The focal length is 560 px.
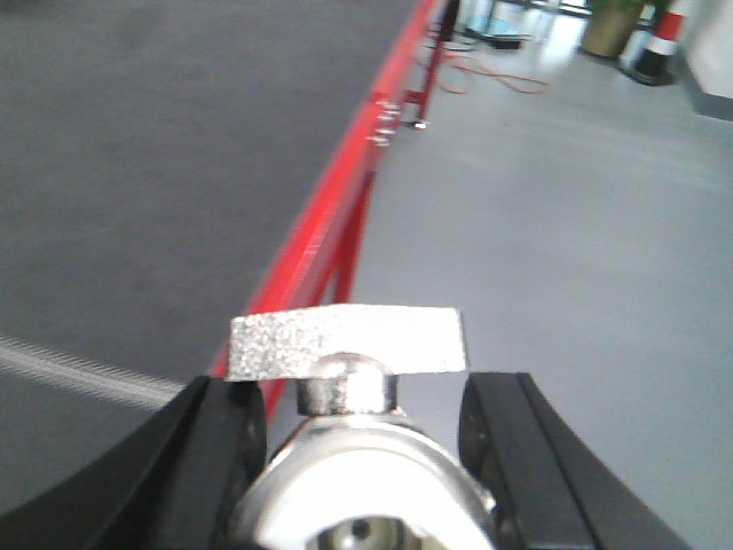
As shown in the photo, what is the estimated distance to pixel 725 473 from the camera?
1.328 meters

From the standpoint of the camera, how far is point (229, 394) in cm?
10.9

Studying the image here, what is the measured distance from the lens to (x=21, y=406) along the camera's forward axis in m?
0.408

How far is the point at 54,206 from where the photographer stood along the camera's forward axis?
620 mm

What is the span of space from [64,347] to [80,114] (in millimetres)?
448

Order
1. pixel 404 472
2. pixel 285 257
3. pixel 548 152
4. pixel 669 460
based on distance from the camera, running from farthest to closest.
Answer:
pixel 548 152, pixel 669 460, pixel 285 257, pixel 404 472

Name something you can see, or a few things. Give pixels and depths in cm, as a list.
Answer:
- metal valve (348, 344): 11.1 cm
- conveyor (172, 148): 73.4 cm

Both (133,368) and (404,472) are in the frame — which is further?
(133,368)

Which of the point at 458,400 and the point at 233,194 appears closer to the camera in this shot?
the point at 233,194

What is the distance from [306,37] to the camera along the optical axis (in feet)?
3.423

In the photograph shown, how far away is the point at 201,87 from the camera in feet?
2.835

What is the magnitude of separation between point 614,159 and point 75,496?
8.091 ft

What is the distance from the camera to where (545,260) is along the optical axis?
178.6cm

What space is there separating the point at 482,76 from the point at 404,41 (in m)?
1.688

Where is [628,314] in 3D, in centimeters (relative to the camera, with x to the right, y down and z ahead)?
(80.6, 19.0, 166.3)

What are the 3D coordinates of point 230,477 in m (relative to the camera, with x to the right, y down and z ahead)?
(-0.019, 0.035, 0.089)

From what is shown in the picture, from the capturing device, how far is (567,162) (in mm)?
2207

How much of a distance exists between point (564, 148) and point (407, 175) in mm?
711
